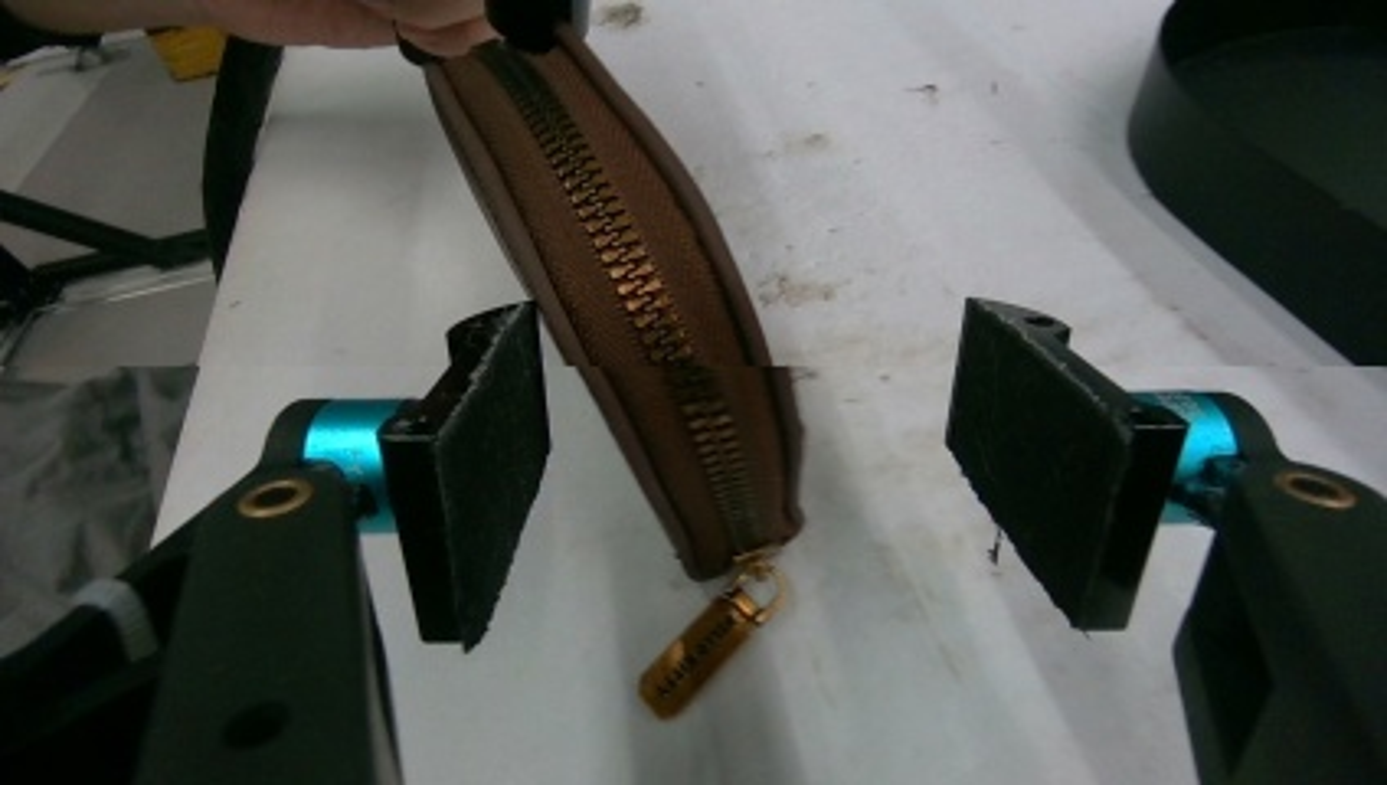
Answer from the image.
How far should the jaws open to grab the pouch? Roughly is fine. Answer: Close to 3 centimeters.
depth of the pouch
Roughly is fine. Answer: It's 12 centimeters away.
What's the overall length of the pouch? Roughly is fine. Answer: About 11 centimeters.
